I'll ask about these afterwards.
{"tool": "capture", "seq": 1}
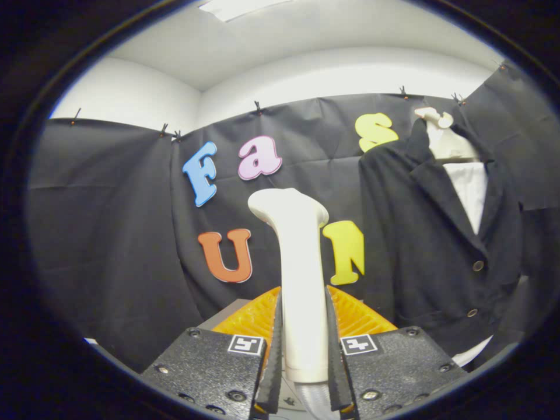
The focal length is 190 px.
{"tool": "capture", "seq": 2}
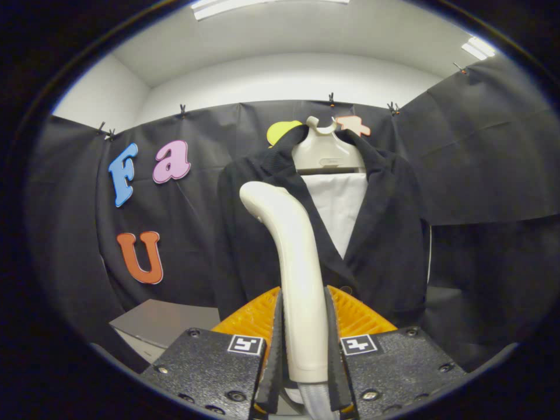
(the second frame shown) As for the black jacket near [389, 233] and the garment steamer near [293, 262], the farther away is the black jacket.
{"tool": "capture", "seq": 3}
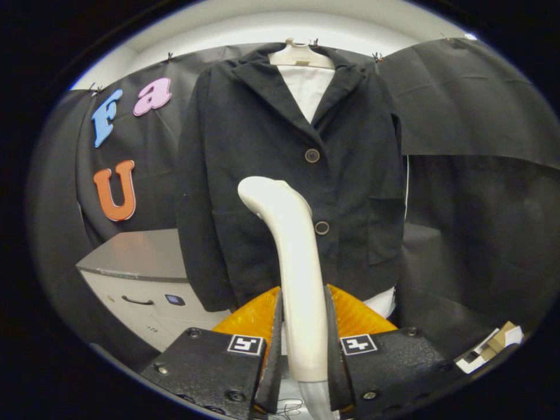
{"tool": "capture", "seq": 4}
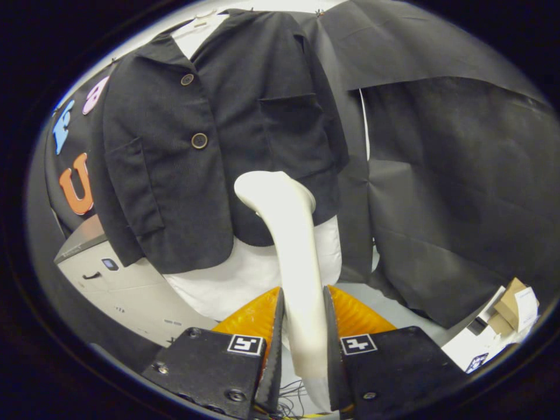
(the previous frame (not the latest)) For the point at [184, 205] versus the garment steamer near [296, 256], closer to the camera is the garment steamer near [296, 256].
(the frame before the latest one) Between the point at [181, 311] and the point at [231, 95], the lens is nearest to the point at [231, 95].
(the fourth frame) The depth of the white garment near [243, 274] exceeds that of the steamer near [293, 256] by eighteen centimetres.
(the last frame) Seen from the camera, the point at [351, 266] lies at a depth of one hundred twelve centimetres.
